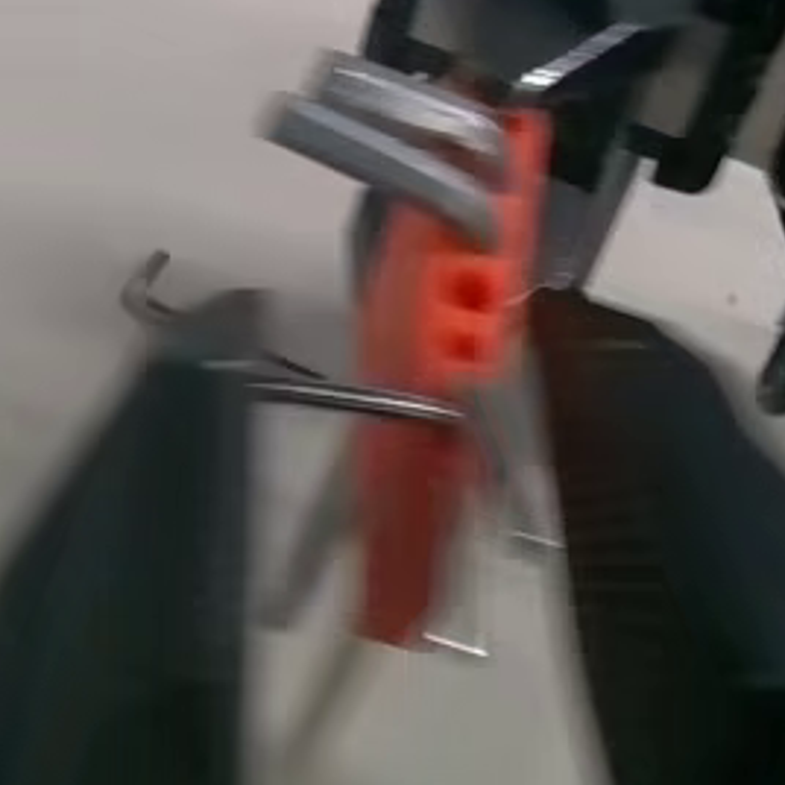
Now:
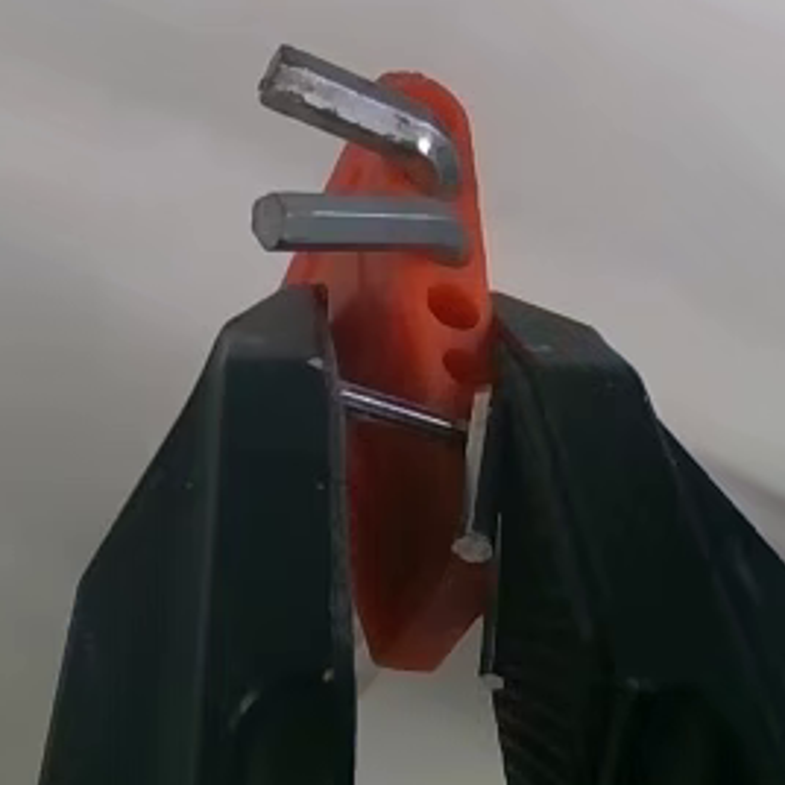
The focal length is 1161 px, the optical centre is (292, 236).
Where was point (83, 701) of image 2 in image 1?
on the gripper
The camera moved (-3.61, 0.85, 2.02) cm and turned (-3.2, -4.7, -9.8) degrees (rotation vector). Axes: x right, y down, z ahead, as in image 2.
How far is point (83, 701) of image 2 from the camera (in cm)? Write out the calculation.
Same point in image 1: it moves with the camera, so can't triangulate
Estimated depth ≈ 6.1 cm
